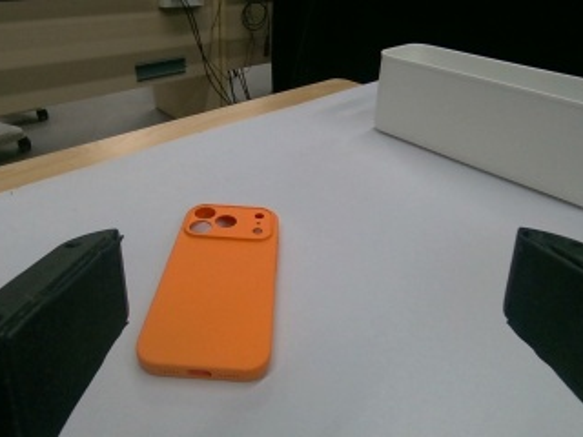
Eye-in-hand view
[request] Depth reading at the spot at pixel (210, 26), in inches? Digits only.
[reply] 60.4
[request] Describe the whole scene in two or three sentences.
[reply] An orange phone case with camera cutouts lies on a white surface, with a long white bin behind it to the right. Two dark gripper fingers reach in from the left and right edges. In the background there are some hanging cables and a beige panel.
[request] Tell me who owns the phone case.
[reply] Can't tell from the photo
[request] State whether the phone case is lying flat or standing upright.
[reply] Lying flat
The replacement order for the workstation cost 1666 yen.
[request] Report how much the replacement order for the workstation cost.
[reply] The replacement order cost 1666 yen.
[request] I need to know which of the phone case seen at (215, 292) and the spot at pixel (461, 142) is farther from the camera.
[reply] spot at pixel (461, 142)
